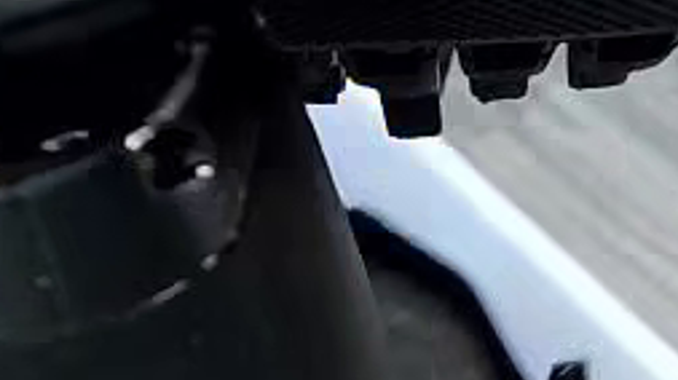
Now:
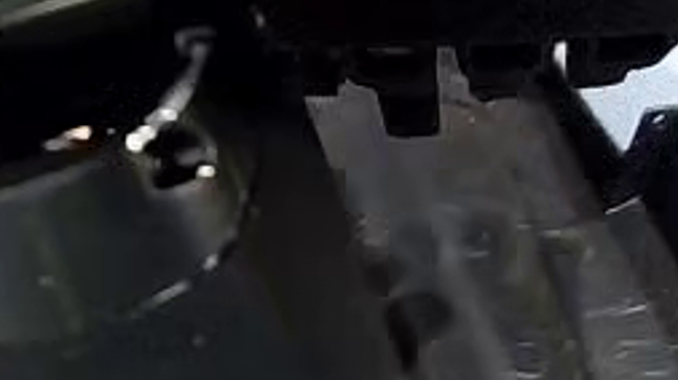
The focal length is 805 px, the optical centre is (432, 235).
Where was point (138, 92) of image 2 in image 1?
on the gripper
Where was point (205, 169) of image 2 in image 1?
on the gripper
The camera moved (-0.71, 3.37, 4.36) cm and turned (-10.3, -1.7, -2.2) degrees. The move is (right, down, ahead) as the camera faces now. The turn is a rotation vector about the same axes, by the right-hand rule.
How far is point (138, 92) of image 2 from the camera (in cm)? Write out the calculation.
Match in image 1: it moves with the camera, so can't triangulate
Estimated depth ≈ 6.1 cm
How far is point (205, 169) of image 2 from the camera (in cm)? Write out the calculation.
Match in image 1: it moves with the camera, so can't triangulate
Estimated depth ≈ 5.8 cm
